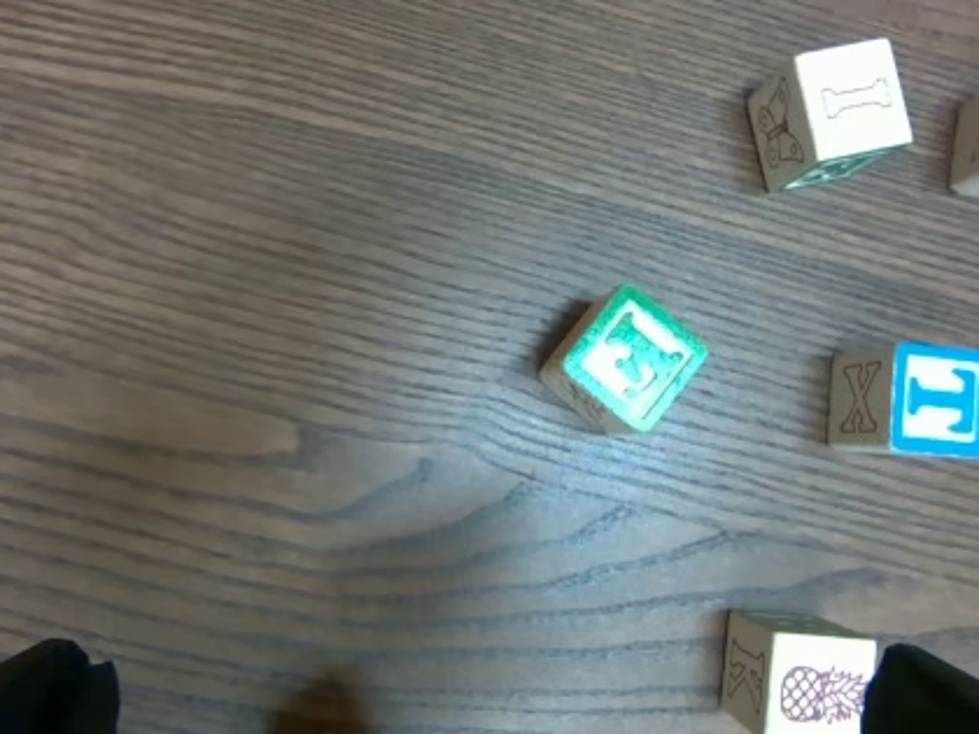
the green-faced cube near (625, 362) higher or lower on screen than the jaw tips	higher
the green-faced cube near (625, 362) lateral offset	right: 1.7 inches
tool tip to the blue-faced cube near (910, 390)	6.8 inches
